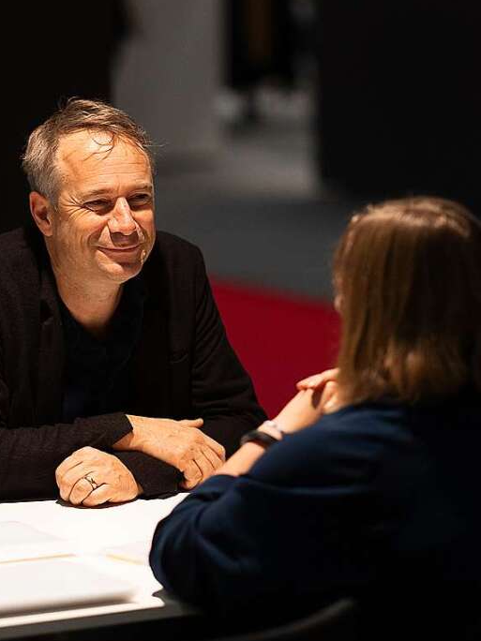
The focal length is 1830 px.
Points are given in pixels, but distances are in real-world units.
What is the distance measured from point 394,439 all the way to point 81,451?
953mm

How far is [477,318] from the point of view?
2366 millimetres

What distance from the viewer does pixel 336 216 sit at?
11086mm

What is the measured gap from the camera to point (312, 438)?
232 cm

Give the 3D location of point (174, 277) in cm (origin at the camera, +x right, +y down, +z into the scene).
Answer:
(-13, -8, 354)

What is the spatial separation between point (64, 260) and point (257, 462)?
3.49ft

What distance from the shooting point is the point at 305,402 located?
280 centimetres

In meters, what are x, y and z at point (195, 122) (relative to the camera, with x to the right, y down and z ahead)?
(-0.33, -1.44, 13.37)

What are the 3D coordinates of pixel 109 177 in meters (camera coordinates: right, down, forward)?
(-0.23, -0.25, 3.27)

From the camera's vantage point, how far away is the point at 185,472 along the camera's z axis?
10.4 ft

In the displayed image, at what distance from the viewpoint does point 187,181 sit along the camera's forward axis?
1282 centimetres

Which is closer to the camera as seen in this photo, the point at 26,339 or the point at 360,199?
the point at 26,339

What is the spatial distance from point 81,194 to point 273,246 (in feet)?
22.5

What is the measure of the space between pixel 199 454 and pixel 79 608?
76 centimetres

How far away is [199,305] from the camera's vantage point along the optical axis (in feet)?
11.7

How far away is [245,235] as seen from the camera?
414 inches

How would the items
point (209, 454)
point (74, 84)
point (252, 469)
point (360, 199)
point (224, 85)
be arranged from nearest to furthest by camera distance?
point (252, 469) → point (209, 454) → point (74, 84) → point (360, 199) → point (224, 85)

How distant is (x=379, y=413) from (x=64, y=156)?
3.83 ft

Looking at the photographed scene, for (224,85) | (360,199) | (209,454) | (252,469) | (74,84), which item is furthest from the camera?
(224,85)

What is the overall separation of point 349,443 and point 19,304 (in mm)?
1163

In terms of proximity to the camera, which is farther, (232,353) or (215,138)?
(215,138)

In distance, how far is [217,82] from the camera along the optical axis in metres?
13.4

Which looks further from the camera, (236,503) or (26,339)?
(26,339)
